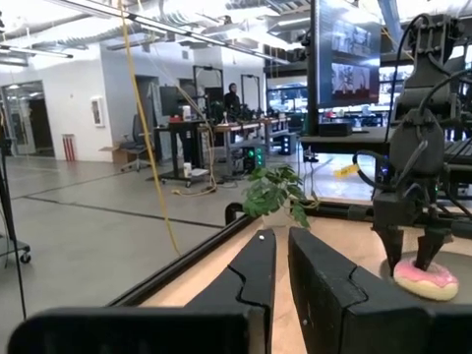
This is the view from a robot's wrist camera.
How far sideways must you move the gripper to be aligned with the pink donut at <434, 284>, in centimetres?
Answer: 23 cm right, more or less.
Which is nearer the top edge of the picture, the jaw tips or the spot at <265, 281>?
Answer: The jaw tips are closer to the top edge than the spot at <265, 281>.
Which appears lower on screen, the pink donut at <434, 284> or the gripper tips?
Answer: The pink donut at <434, 284> is lower in the picture.
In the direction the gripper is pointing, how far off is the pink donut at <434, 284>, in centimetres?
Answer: 24 cm in the pointing direction.
